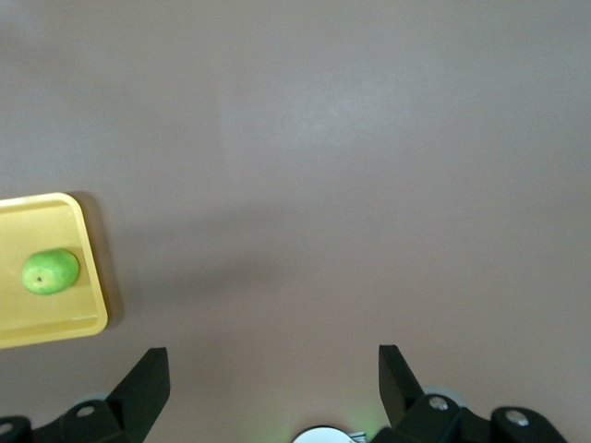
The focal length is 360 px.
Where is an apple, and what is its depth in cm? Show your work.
Position in the image: (50, 271)
Edges: (46, 251), (54, 293)
Span in pixels = √((54 − 46)² + (293 − 251)²) = 43 px
Physical span ≈ 7.2 cm
Distance from the camera = focal length × physical span ÷ span in pixels = 360 × 7.2 ÷ 43 = 60.3 cm
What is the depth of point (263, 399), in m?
0.723
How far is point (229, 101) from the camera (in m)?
0.613
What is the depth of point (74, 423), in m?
0.099
